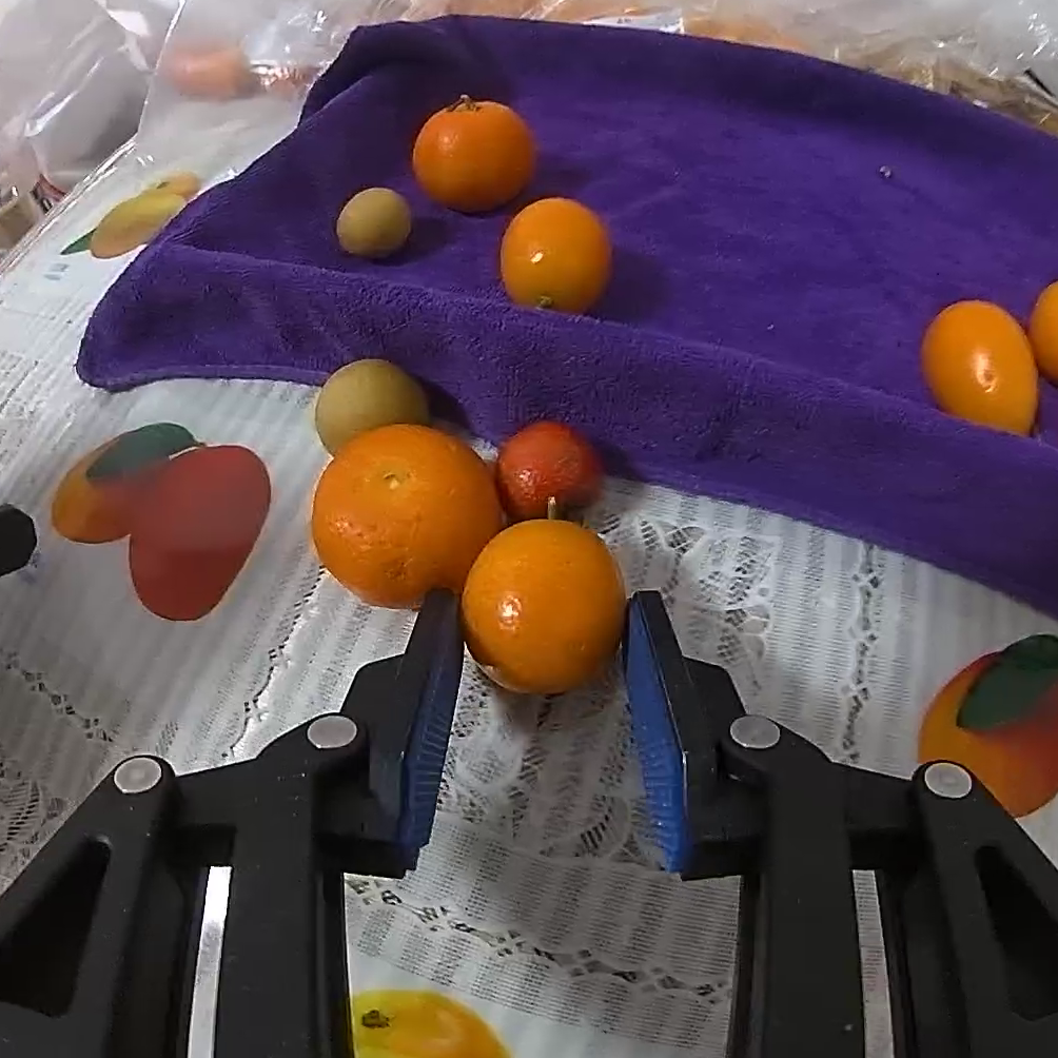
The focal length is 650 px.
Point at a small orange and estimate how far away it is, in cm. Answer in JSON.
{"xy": [541, 590], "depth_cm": 10.7}
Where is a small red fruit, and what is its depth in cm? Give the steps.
Location: (547, 467)
Edge pixels: (494, 473), (603, 467)
Apparent size = sqrt((603 - 494)^2 + (473 - 467)^2) = 109 px
Real size: about 2.3 cm
Distance = focal length * real size / apparent size = 650 * 2.3 / 109 = 13.7 cm
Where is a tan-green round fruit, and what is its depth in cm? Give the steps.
Location: (370, 405)
Edge pixels: (313, 417), (420, 385)
Apparent size = sqrt((420 - 313)^2 + (417 - 385)^2) = 112 px
Real size: about 2.7 cm
Distance = focal length * real size / apparent size = 650 * 2.7 / 112 = 15.7 cm
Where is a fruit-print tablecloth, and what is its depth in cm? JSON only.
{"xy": [741, 602], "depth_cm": 13.4}
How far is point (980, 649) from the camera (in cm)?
11.9
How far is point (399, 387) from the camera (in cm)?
14.8
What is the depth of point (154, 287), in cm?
16.9
